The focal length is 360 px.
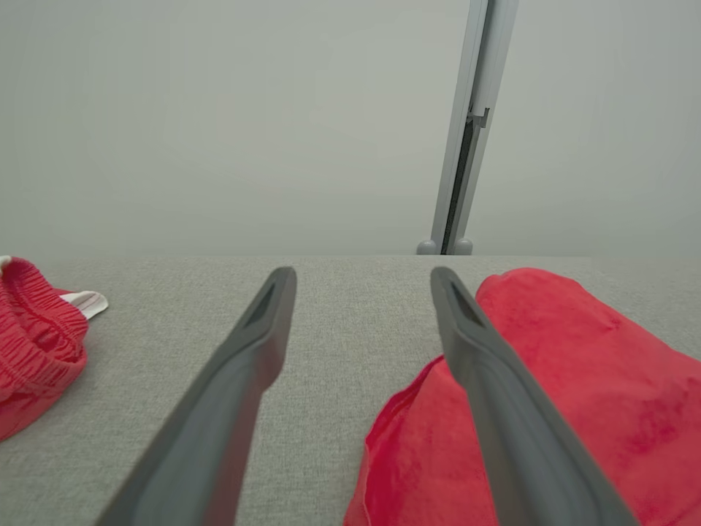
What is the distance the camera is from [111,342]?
0.884ft

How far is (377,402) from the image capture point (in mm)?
224

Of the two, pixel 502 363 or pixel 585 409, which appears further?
pixel 585 409

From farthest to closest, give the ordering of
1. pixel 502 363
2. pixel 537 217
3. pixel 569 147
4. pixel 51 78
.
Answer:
1. pixel 537 217
2. pixel 569 147
3. pixel 51 78
4. pixel 502 363

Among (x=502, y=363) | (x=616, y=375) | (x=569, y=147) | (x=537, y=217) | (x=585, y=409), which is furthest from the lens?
(x=537, y=217)

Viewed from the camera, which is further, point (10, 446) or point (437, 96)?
point (437, 96)

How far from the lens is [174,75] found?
0.546 metres

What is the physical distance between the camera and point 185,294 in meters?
0.330

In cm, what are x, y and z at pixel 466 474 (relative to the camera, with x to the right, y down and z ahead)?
(5.3, 9.6, 16.1)

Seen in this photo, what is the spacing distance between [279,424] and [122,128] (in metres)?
0.573

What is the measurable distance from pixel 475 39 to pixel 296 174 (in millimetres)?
372

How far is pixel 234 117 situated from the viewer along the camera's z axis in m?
0.583

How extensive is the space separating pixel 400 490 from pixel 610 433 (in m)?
0.113

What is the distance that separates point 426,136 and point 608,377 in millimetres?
510

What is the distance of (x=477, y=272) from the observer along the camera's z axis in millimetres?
380

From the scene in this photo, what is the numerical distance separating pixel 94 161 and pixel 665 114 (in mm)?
1032

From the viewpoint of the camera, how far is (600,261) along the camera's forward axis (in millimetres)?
429

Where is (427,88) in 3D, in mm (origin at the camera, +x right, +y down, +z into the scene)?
(129, -295, 584)

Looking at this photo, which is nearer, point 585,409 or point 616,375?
point 585,409

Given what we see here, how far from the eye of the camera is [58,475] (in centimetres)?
18.4

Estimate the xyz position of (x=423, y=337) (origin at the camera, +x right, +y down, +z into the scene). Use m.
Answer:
(0.058, 0.059, 0.278)

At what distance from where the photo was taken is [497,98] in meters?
0.608

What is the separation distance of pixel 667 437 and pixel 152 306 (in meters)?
0.370
